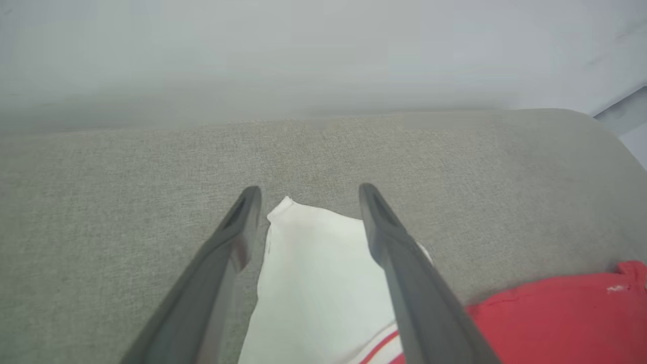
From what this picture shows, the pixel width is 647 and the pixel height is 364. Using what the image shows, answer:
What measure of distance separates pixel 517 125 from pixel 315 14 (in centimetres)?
34.6

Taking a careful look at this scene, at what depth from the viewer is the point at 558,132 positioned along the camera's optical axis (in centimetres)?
40.4

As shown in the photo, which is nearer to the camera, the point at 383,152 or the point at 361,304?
the point at 361,304

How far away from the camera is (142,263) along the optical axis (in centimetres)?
17.5

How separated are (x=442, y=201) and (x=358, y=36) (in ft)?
0.832

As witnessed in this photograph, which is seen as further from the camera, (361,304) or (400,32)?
(400,32)

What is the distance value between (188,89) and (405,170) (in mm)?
339

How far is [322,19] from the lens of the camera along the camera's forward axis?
1.056 ft

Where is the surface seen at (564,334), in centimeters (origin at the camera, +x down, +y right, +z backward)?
(15.0, 22.4, -21.5)

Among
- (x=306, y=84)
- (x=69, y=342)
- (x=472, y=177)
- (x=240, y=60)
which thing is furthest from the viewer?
(x=306, y=84)

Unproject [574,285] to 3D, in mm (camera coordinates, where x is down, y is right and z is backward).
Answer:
(117, 263, -245)

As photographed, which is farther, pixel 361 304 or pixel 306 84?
pixel 306 84

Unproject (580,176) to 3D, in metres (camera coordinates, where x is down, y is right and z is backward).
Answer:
(0.004, 0.382, -0.351)

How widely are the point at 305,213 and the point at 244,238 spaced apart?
141 mm

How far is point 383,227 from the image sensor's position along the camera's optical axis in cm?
8.0

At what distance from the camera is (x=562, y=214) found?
296 mm

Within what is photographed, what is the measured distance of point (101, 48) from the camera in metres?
0.300

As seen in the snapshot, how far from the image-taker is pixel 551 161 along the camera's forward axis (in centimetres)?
35.1

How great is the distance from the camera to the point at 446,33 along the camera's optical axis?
37.4 centimetres

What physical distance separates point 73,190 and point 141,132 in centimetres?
7.5

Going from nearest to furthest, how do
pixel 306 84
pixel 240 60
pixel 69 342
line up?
1. pixel 69 342
2. pixel 240 60
3. pixel 306 84

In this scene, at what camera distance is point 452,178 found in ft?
0.932

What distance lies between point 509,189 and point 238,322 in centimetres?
32.3
